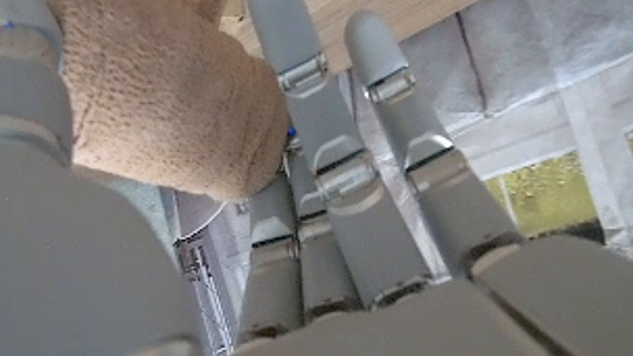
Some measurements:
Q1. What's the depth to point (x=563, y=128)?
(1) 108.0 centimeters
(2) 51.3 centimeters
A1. (2) 51.3 centimeters

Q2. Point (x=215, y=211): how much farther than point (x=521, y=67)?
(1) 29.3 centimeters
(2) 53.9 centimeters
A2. (1) 29.3 centimeters

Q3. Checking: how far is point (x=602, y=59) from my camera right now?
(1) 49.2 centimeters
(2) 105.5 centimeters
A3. (1) 49.2 centimeters

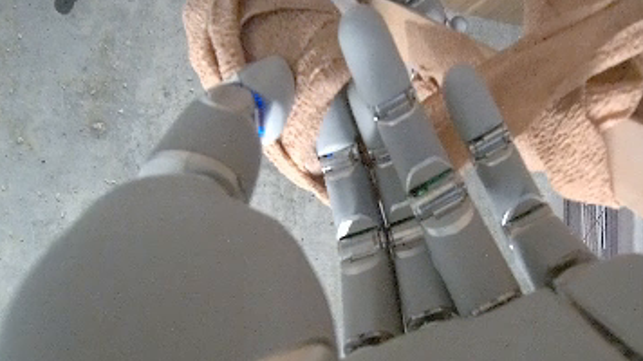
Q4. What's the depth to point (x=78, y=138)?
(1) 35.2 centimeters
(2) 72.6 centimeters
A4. (2) 72.6 centimeters

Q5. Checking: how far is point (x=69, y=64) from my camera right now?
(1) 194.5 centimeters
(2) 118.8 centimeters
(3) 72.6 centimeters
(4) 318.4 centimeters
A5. (3) 72.6 centimeters

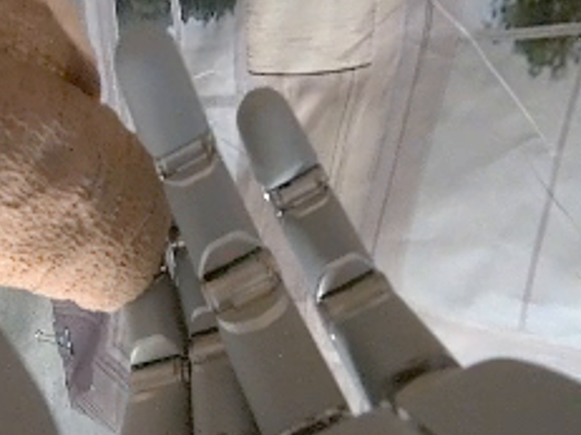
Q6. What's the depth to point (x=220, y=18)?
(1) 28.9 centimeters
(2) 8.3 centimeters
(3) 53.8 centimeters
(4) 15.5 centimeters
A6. (3) 53.8 centimeters

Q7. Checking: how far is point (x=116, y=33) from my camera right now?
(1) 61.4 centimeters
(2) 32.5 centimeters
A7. (1) 61.4 centimeters

